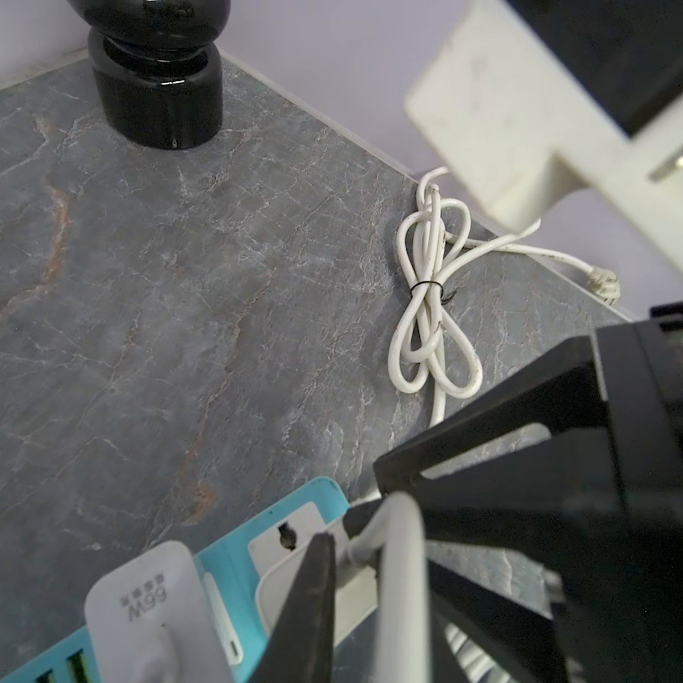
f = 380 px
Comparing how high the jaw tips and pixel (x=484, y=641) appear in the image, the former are higher.
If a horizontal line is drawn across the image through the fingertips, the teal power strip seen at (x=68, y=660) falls below it.
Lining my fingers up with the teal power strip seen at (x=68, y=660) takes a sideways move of 101 millimeters left.
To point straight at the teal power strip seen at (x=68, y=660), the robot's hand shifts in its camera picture down.
